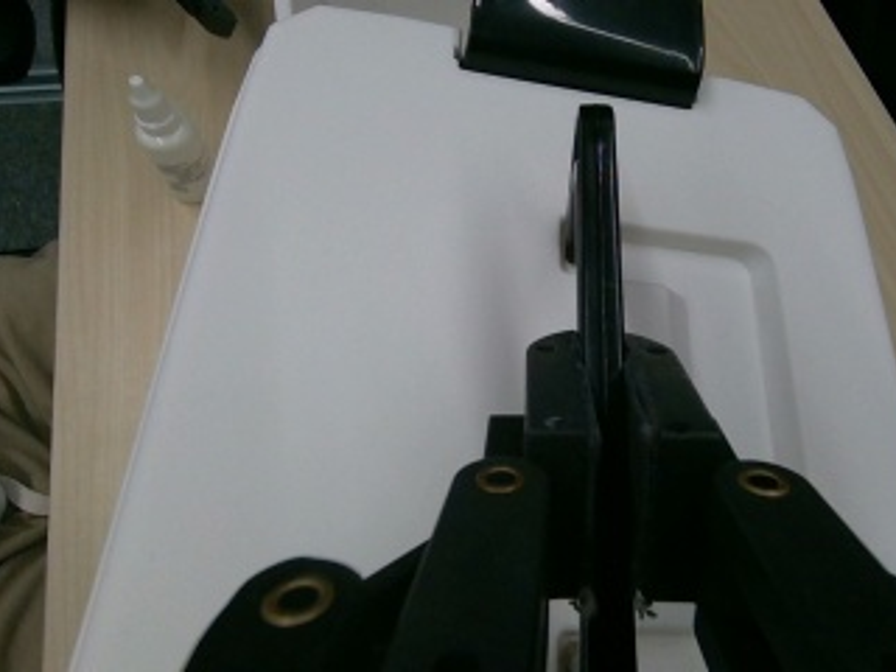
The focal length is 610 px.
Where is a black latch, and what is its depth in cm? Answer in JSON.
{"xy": [583, 43], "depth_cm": 17.2}
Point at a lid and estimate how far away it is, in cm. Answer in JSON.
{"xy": [362, 348], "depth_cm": 13.1}
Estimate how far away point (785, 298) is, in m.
0.163
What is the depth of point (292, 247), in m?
0.140
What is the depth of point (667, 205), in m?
0.168
